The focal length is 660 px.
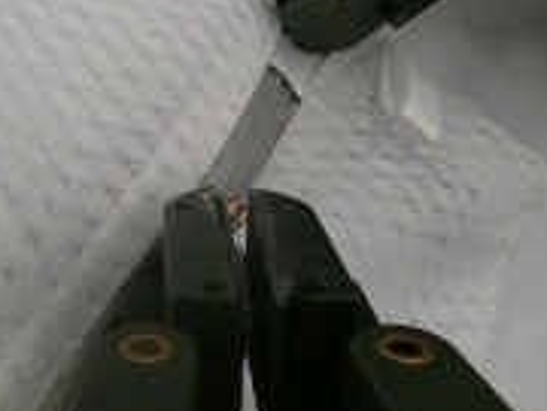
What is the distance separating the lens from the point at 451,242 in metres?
0.166

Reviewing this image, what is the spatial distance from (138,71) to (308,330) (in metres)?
0.075

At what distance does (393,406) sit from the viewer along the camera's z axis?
0.063 metres

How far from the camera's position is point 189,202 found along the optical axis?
0.100 meters

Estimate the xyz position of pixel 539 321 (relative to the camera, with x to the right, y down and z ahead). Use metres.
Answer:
(0.069, 0.031, 0.186)

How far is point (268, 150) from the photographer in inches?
5.69

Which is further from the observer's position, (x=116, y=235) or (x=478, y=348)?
(x=478, y=348)

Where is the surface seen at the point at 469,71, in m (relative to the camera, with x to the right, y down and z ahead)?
(0.054, -0.038, 0.201)

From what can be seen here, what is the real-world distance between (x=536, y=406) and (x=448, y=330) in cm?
3.6

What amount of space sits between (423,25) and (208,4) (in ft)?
0.239

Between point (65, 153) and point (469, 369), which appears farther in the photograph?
point (65, 153)

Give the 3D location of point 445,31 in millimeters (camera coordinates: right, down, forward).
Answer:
(47, -49, 199)

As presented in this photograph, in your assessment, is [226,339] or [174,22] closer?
[226,339]

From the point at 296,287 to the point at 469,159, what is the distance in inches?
4.18

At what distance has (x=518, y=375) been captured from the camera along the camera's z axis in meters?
0.175

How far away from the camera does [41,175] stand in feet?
0.368

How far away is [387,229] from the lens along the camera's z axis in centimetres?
15.6

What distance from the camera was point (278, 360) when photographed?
0.255 ft

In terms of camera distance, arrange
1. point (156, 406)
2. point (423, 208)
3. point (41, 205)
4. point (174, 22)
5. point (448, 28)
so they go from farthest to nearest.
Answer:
1. point (448, 28)
2. point (423, 208)
3. point (174, 22)
4. point (41, 205)
5. point (156, 406)

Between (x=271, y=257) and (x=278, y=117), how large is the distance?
70 millimetres

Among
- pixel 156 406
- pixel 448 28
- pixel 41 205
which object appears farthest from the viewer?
pixel 448 28

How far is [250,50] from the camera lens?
0.491ft
